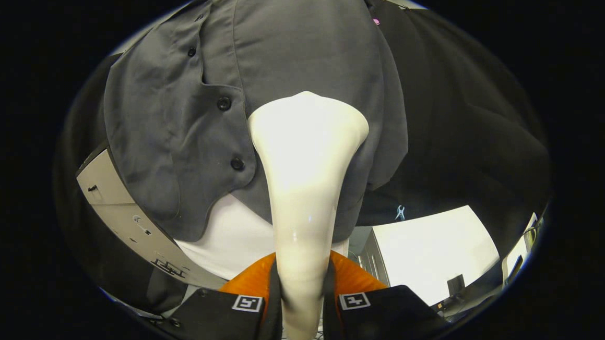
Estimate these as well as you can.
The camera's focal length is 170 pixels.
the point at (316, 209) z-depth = 5 inches
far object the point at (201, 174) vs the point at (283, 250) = the point at (201, 174)
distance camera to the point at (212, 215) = 9 inches
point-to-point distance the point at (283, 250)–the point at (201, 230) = 8 inches
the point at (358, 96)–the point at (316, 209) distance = 6 inches
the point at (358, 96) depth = 7 inches
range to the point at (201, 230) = 9 inches
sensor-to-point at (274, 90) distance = 6 inches
